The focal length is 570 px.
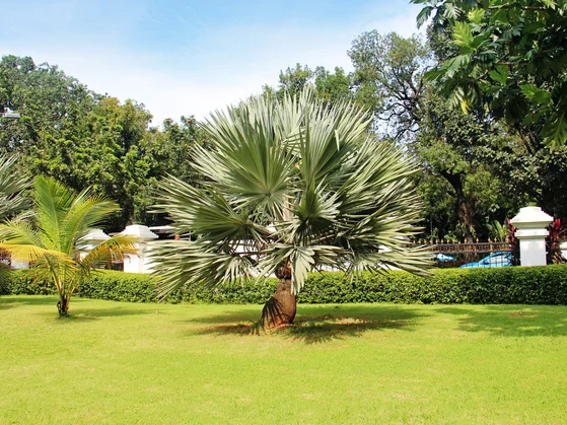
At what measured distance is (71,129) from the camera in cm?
3201

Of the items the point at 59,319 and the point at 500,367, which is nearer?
the point at 500,367

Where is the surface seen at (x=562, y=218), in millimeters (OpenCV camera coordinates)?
(13668, 298, 27812)

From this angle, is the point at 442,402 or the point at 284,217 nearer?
the point at 442,402

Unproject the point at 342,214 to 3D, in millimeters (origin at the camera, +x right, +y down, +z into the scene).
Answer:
(921, 32, 8927)

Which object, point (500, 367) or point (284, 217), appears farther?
point (284, 217)

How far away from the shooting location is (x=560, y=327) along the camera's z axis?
9.56 meters

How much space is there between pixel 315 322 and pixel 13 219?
916 cm

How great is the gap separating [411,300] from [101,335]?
7.92 m

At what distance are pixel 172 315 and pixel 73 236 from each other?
2.80 metres

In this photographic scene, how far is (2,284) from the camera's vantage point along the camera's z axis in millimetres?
15809

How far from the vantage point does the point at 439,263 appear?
66.2 feet

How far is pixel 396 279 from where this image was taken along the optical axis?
1474 centimetres

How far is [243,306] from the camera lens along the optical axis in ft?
49.7

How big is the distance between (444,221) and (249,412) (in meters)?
37.1

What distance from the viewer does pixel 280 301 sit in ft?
33.4

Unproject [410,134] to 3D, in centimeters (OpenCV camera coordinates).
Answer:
(716, -441, 3217)

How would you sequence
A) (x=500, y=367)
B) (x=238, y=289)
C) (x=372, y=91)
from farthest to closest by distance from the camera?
(x=372, y=91) > (x=238, y=289) > (x=500, y=367)

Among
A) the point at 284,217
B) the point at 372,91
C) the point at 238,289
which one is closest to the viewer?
the point at 284,217

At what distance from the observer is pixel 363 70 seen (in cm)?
3064

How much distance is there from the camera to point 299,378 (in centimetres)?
657

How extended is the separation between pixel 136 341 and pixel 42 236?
433 centimetres

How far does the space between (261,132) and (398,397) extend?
14.0 feet
